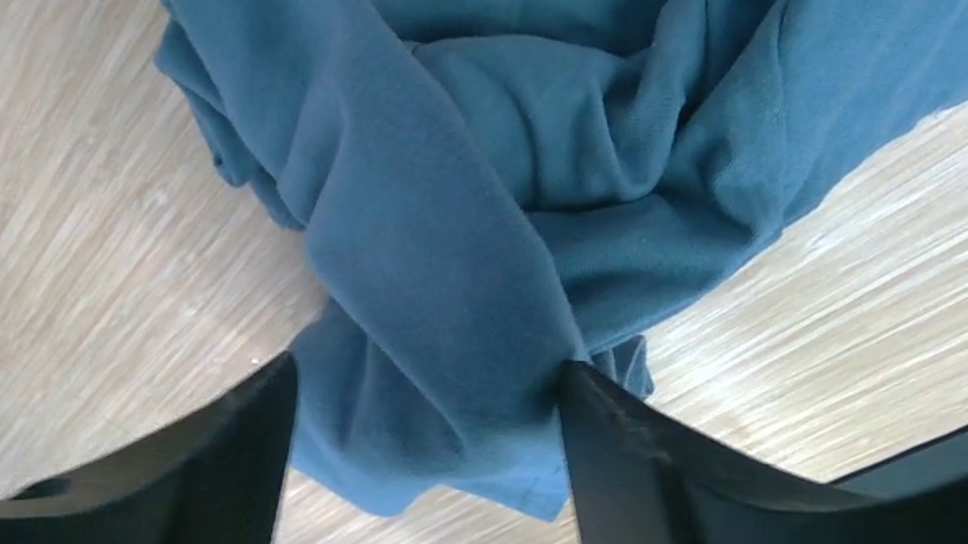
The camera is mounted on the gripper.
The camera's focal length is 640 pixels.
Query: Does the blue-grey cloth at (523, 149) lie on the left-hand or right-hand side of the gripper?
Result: right
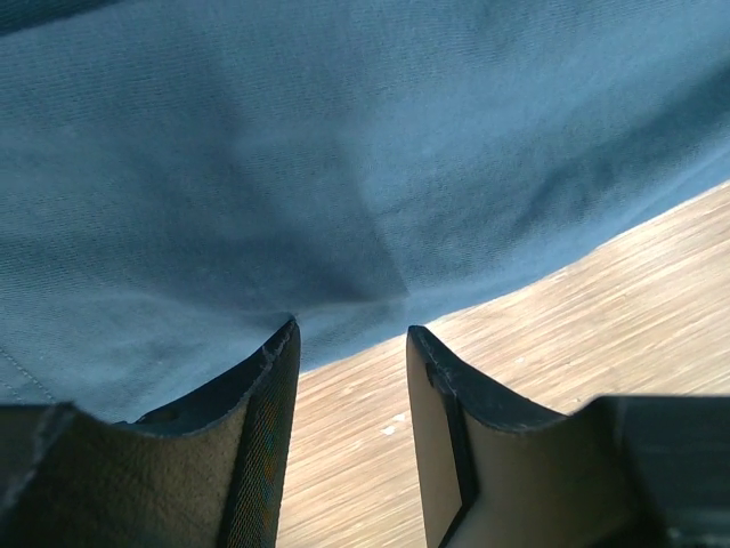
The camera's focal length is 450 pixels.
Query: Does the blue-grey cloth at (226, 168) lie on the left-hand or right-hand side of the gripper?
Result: left
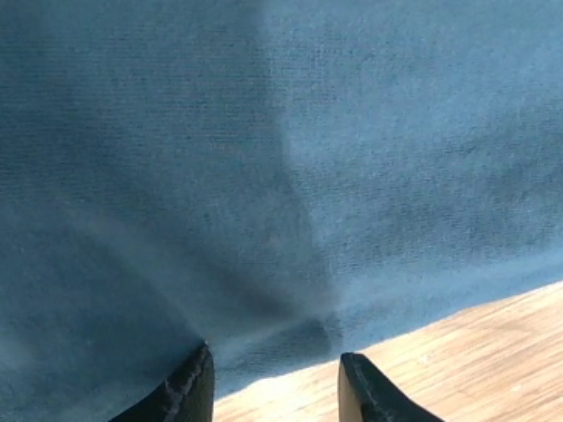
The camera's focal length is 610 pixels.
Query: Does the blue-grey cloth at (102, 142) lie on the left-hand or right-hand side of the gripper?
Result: left
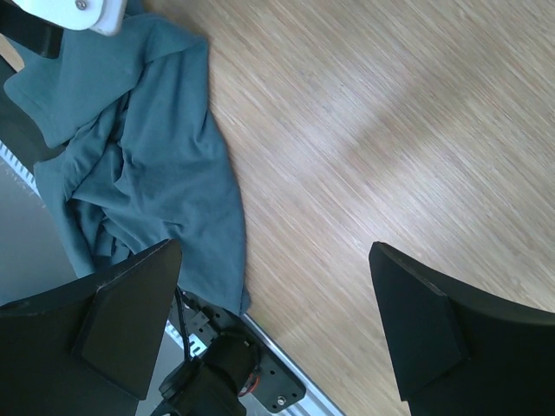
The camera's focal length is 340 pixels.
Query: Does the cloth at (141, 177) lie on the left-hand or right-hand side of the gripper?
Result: left
